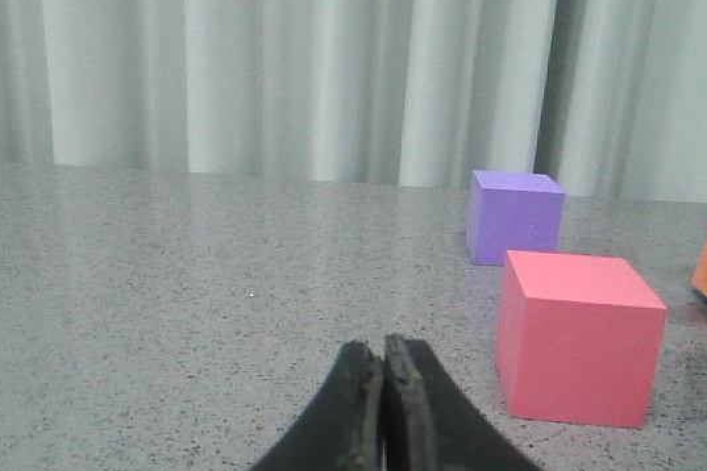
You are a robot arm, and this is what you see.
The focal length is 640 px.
The pinkish-red block less wide than 5cm? Answer: No.
Identify the one closer to the camera: the pinkish-red block or the purple cube. Answer: pinkish-red block
